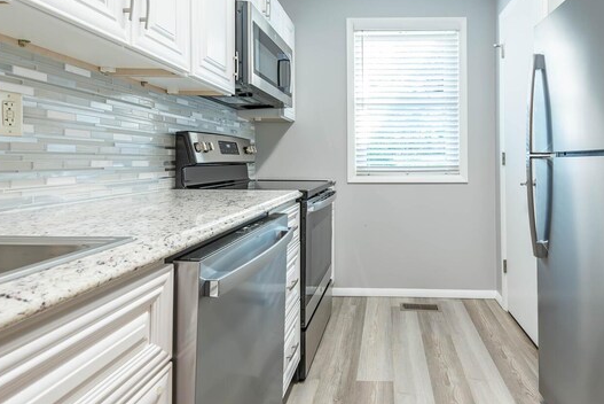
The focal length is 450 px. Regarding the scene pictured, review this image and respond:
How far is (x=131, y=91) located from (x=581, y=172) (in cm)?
164

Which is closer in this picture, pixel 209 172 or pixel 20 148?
pixel 20 148

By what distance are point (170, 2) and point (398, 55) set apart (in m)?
2.39

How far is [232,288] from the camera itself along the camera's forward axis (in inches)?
38.7

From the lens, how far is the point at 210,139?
7.96 feet

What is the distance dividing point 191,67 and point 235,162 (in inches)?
46.1

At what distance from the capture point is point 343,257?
3541 mm

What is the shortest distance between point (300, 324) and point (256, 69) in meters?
1.24

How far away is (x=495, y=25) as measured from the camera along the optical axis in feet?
10.8

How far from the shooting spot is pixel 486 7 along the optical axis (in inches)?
131

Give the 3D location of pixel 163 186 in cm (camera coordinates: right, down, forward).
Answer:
(-63, -7, 207)

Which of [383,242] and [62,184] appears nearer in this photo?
[62,184]

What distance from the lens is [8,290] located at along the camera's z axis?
504mm

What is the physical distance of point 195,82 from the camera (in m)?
1.79

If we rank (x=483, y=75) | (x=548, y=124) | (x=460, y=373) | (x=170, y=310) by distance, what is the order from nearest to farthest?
1. (x=170, y=310)
2. (x=548, y=124)
3. (x=460, y=373)
4. (x=483, y=75)

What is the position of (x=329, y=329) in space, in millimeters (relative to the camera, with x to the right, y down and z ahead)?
(172, 794, 2825)

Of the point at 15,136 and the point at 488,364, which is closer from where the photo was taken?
the point at 15,136

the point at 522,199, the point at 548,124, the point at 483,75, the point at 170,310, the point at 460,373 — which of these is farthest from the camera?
the point at 483,75

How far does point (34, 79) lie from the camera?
50.7 inches

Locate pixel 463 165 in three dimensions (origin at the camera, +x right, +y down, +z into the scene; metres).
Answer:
(1.23, -0.28, 3.41)

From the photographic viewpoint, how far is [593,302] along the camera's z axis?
1375mm

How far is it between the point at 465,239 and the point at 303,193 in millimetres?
1849

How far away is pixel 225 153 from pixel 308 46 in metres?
1.34
